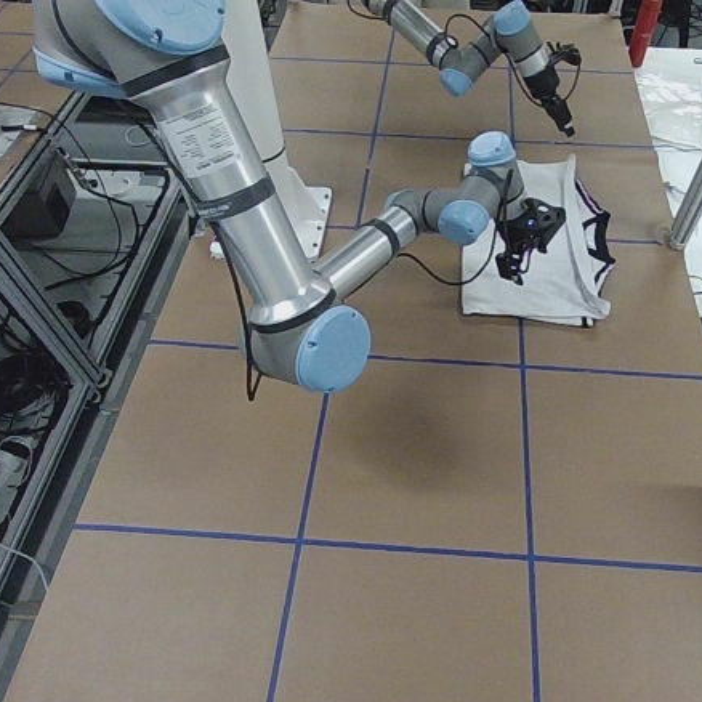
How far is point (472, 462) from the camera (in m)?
1.11
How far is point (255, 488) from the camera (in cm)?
107.8
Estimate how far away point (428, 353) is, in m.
1.26
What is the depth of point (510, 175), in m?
1.01
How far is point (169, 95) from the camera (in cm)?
59.2
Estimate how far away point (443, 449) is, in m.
1.12
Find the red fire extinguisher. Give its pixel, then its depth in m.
(645, 23), 2.023 m
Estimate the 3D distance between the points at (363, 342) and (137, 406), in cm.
62.8
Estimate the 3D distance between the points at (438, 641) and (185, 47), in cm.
85.7
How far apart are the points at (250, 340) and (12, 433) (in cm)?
156.8
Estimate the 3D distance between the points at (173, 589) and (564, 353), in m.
0.87
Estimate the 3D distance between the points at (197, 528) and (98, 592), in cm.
17.9
